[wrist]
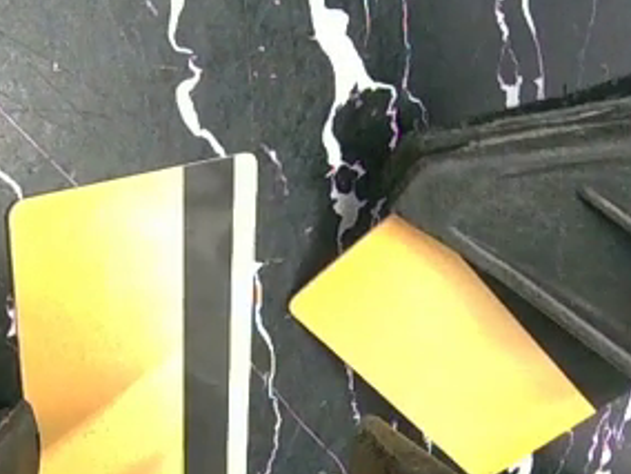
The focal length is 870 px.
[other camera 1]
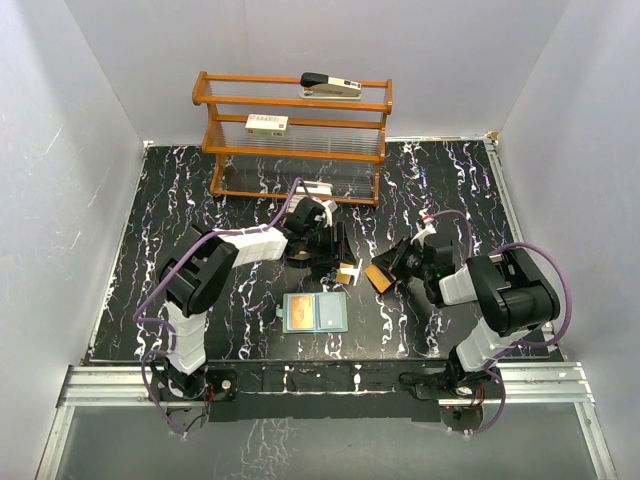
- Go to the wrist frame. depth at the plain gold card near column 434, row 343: 20.4cm.
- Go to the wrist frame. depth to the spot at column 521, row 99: 23.8cm.
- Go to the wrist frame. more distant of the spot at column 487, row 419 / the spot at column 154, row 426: The spot at column 487, row 419.
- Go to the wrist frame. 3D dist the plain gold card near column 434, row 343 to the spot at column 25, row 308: 10.0cm.
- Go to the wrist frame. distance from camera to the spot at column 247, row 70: 16.2cm.
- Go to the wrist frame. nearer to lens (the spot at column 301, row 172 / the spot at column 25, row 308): The spot at column 25, row 308.
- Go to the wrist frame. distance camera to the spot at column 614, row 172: 17.7cm.
